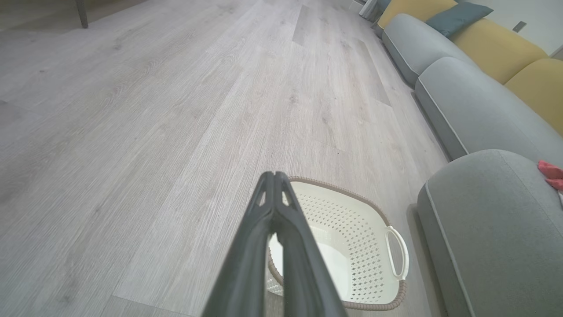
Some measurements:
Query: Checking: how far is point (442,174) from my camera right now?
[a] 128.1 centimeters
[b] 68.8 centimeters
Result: b
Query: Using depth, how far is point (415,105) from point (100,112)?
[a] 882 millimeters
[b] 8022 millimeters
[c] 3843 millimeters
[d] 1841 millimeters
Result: d
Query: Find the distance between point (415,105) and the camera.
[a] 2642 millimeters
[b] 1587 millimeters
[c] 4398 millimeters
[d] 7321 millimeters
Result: b
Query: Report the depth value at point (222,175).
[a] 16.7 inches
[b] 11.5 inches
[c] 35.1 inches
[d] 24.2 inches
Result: d
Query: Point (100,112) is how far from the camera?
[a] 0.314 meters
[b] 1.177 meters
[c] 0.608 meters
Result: c
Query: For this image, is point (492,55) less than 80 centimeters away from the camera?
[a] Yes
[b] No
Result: b
